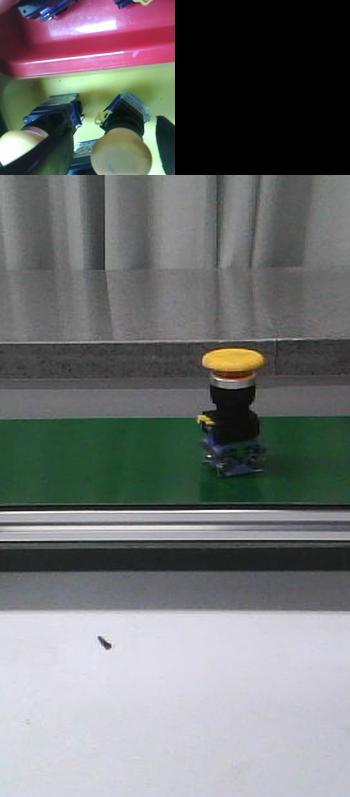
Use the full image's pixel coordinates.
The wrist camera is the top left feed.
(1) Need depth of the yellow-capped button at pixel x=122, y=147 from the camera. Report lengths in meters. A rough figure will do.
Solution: 0.10 meters
